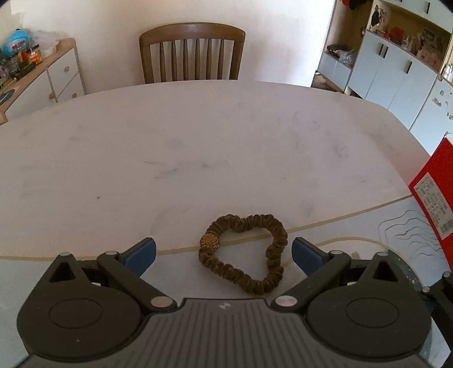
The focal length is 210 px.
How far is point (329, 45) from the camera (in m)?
2.117
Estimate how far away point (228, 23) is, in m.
0.756
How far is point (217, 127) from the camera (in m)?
0.266
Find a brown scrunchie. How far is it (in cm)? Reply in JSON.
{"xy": [209, 242], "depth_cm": 16.0}
